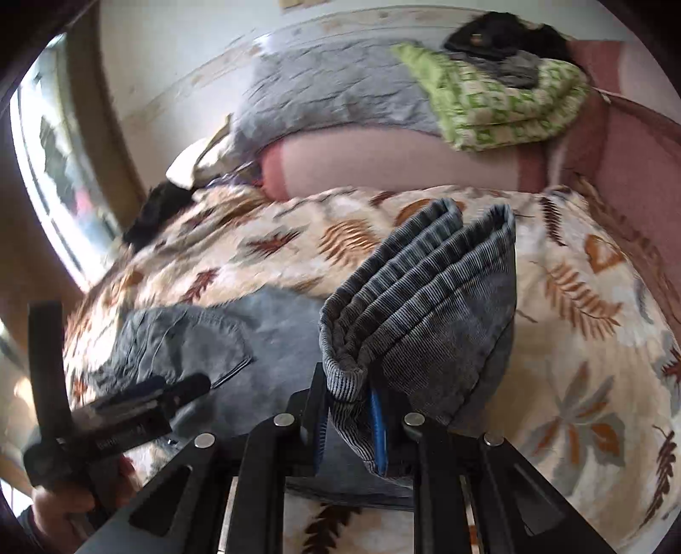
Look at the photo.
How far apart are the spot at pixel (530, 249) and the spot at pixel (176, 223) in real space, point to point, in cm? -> ~93 centimetres
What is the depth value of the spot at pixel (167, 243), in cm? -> ~61 centimetres
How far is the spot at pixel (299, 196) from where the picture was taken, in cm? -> ~68 centimetres
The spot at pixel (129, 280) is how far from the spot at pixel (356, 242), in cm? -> ~53 centimetres
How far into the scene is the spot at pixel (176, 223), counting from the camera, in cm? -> ~69 centimetres
